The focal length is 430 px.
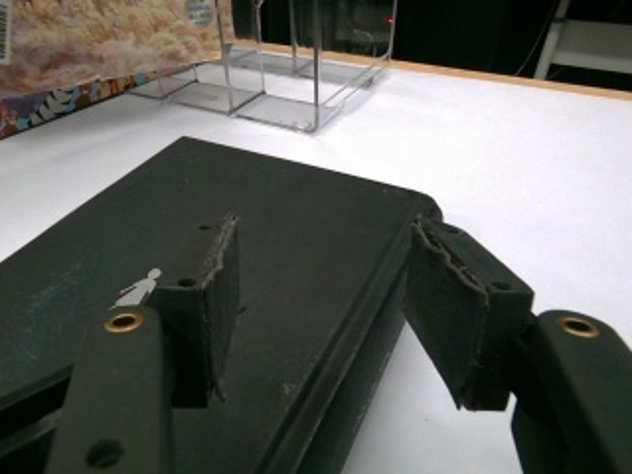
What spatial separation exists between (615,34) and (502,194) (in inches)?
64.35

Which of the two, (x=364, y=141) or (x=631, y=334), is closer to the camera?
(x=631, y=334)

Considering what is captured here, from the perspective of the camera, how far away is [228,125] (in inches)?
13.35

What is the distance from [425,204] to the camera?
0.190 meters

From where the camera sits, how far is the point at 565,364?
60mm

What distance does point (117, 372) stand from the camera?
0.188 ft

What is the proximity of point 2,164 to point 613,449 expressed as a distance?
371 millimetres

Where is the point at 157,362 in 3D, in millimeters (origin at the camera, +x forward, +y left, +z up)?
(60, 23, -18)

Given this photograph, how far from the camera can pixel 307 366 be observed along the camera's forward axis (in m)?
0.128

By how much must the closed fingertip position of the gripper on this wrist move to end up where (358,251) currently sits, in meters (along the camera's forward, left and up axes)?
(0.054, -0.014, 0.001)

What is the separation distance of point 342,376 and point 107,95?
0.369 metres

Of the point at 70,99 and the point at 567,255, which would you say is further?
the point at 70,99

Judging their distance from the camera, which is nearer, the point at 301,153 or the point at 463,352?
the point at 463,352

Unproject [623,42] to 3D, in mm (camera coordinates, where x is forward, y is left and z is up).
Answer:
(1476, -1012, 644)

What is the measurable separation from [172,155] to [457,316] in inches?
7.38

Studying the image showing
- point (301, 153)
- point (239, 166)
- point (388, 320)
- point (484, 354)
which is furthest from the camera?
point (301, 153)

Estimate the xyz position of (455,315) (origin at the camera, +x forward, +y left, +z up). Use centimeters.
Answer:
(8.3, -2.6, -1.5)

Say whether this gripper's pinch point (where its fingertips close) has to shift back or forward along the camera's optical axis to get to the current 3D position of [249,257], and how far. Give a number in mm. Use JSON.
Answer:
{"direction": "forward", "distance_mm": 53}

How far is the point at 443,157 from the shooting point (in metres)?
0.294

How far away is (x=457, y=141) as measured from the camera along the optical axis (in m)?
0.310

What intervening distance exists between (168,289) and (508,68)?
73.94 inches

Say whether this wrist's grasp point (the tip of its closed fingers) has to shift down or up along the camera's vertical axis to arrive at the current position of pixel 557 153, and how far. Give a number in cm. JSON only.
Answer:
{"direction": "up", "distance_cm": 6.3}

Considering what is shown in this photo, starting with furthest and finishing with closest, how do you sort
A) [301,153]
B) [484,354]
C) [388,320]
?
[301,153], [388,320], [484,354]

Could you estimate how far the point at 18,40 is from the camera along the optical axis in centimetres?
28.7

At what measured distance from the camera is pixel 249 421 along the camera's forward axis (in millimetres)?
115

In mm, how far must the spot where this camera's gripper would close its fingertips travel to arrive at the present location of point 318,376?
37

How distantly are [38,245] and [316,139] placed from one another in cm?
20.0
